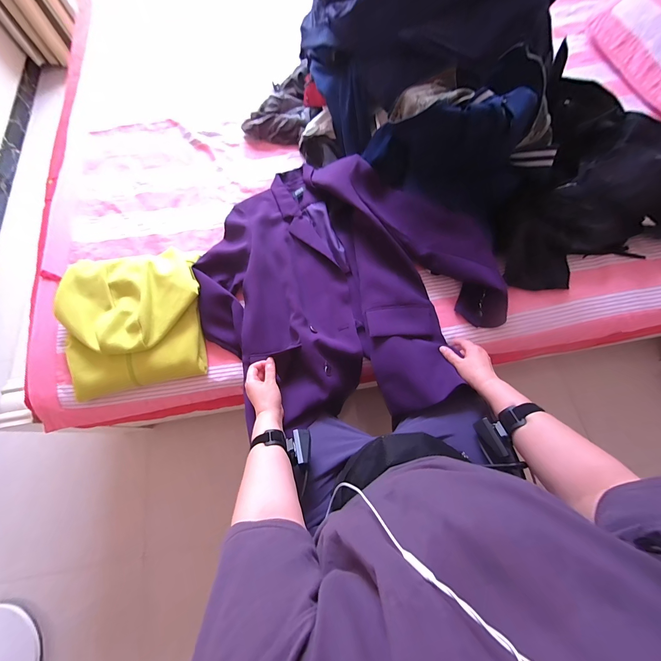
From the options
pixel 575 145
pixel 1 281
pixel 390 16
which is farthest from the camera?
pixel 1 281

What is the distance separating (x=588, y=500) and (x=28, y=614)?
1532 millimetres

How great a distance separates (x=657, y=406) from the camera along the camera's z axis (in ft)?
3.416

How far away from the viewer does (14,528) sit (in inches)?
47.75

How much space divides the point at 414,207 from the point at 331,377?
46.7 centimetres

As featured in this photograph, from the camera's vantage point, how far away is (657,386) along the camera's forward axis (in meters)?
1.038

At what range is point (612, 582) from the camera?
0.679 ft

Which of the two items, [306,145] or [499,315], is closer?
[499,315]

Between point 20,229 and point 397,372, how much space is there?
1.922 metres

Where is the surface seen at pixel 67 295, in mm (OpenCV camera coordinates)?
(-576, -76, 654)

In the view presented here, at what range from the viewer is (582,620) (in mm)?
191

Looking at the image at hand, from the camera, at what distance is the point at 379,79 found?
0.721 meters

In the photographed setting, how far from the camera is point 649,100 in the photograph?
86.0 centimetres

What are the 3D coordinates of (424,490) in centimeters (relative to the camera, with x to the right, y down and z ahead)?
(11.7, 19.8, 36.9)

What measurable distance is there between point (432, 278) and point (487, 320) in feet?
0.536

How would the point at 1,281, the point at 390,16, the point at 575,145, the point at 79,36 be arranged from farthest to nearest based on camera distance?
the point at 1,281 → the point at 79,36 → the point at 575,145 → the point at 390,16

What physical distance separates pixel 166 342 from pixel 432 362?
0.585 metres

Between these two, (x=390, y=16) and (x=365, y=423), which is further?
(x=365, y=423)

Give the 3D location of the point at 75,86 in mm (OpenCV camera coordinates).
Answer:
(-830, -796, 972)

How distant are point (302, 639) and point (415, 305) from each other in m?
0.624

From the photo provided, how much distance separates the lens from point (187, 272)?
704 millimetres

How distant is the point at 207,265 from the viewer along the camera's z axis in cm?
72.9

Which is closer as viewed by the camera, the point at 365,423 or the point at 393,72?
the point at 393,72
